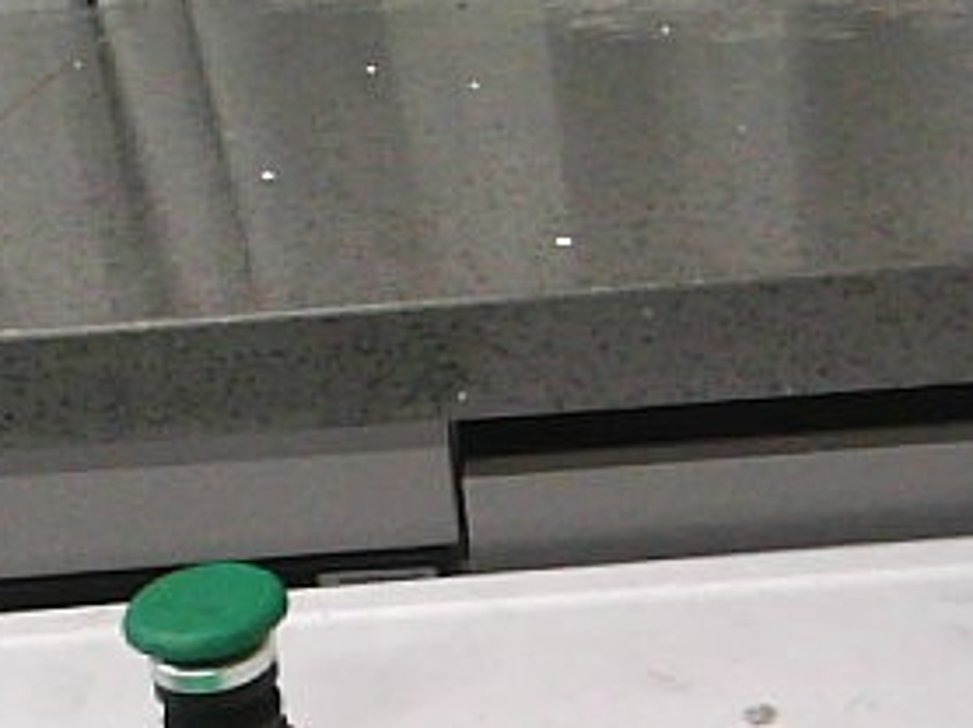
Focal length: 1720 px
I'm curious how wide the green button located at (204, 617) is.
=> 1.4 in.
